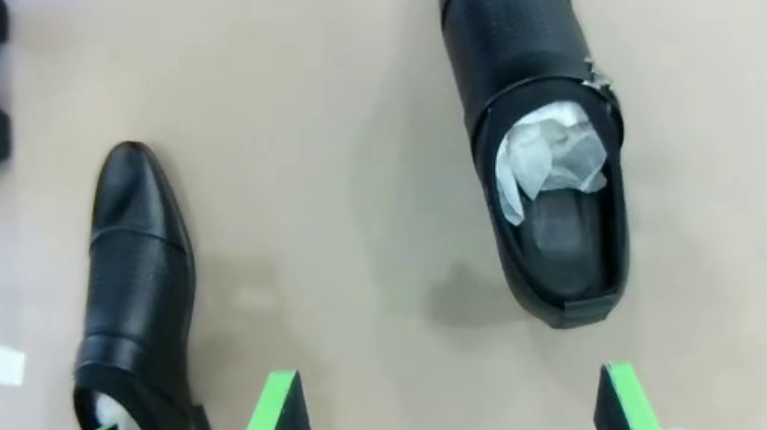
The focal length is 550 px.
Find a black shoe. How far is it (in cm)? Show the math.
Pixel: (520, 53)
Edges: (466, 130), (613, 93)
Size in the image = sqrt((613 - 466)^2 + (130 - 93)^2) = 152 px
True size ≈ 7.9 cm
Distance from the camera = focal length * true size / size in the image = 550 * 7.9 / 152 = 28.6 cm
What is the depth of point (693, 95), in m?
0.342
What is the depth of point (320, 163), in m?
0.361
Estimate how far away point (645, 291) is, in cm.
34.5
